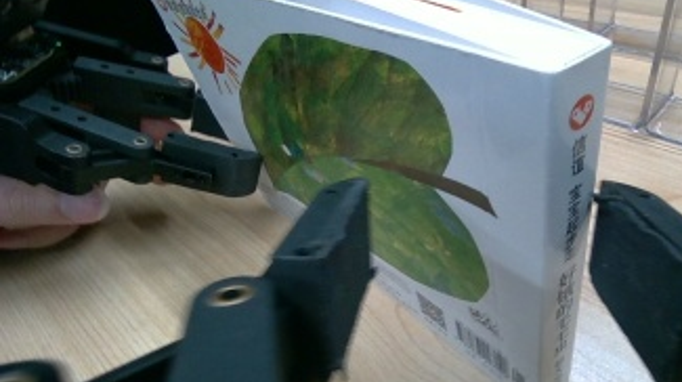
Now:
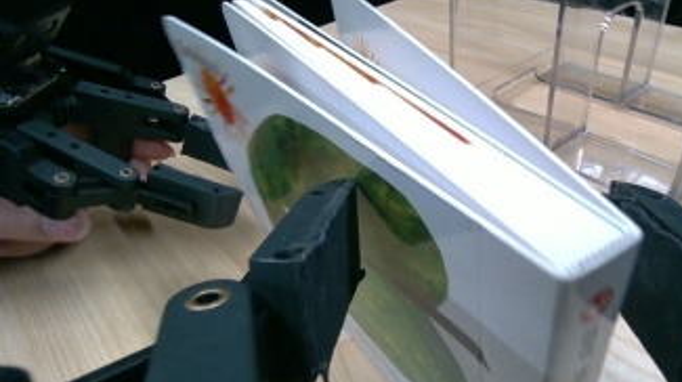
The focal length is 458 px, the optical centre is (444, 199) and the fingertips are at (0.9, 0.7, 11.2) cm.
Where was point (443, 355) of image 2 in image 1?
[453, 227]
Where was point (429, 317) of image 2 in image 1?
[436, 190]
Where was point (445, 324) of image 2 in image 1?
[453, 188]
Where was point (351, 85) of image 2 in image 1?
out of view
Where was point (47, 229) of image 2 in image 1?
[65, 211]
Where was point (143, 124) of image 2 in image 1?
[149, 101]
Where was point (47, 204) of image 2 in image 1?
[62, 178]
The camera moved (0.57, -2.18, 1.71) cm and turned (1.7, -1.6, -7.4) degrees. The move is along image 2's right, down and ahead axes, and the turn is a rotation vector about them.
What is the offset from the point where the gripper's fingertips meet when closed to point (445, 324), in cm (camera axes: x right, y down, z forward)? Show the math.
Match in image 1: (453, 188)
Lens distortion: small
Without the rotation = (453, 188) rotated by (-1.7, 1.6, 7.4) degrees = (466, 204)
Disparity in y = 204 - 324 = -120 px
Pixels from centre = 204 - 199 = 5 px
Depth = (focal length × move down - pixels from centre × move ahead) / disparity = (458 × (-2.18) - 5 × 1.71) / (-120) = (-998.44 - 8.55) / (-120) = -1006.99 / (-120) = 8.4 cm
Right of the camera = (x - centre x) × depth / focal length = (445 - 444) × 8.4 / 458 = 0.0 cm
Down from the camera = (y - centre y) × depth / focal length = (324 - 199) × 8.4 / 458 = 2.3 cm
Offset = (right, down, depth) - fingertips = (0.0, 2.3, 8.4) - (0.9, 0.7, 11.2) = (-0.9, 1.6, -2.8) cm
Is that point where the fingertips would close? maybe
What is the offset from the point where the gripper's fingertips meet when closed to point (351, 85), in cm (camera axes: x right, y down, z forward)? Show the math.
Match in image 1: out of view, so can't triangulate
Estimated depth ≈ 10.2 cm
Right of the camera = (x - centre x) × depth / focal length = (351 - 444) × 10.2 / 458 = -2.1 cm
Down from the camera = (y - centre y) × depth / focal length = (85 - 199) × 10.2 / 458 = -2.5 cm
Offset = (right, down, depth) - fingertips = (-2.1, -2.5, 10.2) - (0.9, 0.7, 11.2) = (-3.0, -3.2, -1.0) cm
Is that point where the fingertips would close? no
